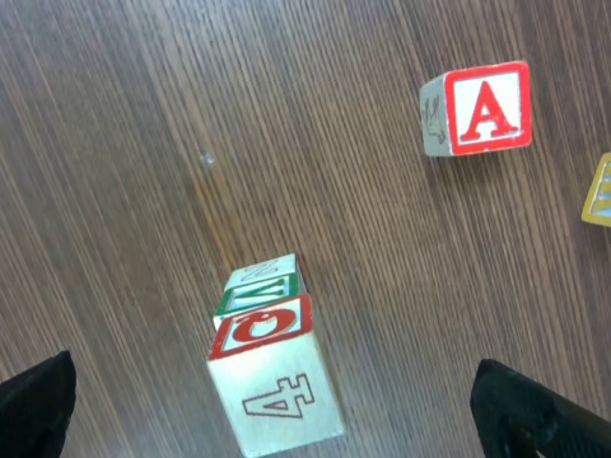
Question: What's the range from the camera to point (21, 234)?
Answer: Around 7.4 inches

Question: For the log: distance between point (270, 43) and point (144, 166)?
Answer: Around 3.1 inches

Question: What's the 3D distance point (265, 152) to point (377, 90)?
Answer: Around 2.2 inches

Question: Where along the depth axis is point (402, 312), counting from the camera?
Answer: Around 7.9 inches

Question: Could you work out the distance between point (512, 252) and point (21, 234)?
Answer: Around 9.2 inches

Question: What is the distance between the camera and point (377, 90)?
Answer: Around 7.2 inches

Question: How far is point (270, 43) from me, looking through this camera?
Answer: Around 6.9 inches

